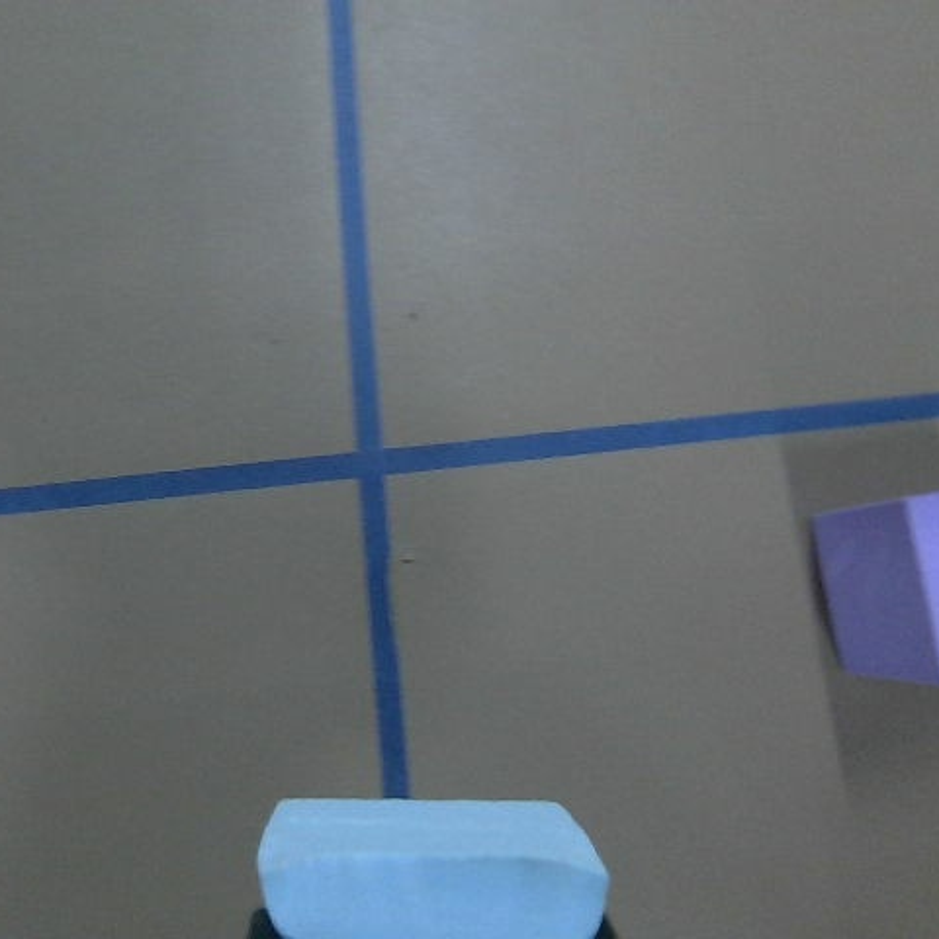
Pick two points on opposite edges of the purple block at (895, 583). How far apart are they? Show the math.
Physical span ≈ 6.0 cm
Edge pixels: (895, 501), (895, 677)
Span in pixels = 677 - 501 = 176 px
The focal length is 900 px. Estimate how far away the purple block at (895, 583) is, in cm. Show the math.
Depth = focal length × physical span / span in pixels = 900 × 6.0 / 176 = 30.7 cm
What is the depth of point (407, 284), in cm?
34.0
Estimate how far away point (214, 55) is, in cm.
34.4
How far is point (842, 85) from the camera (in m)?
0.356
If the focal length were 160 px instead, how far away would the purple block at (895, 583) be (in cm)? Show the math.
Depth = focal length × physical span / span in pixels = 160 × 6.0 / 176 = 5.5 cm
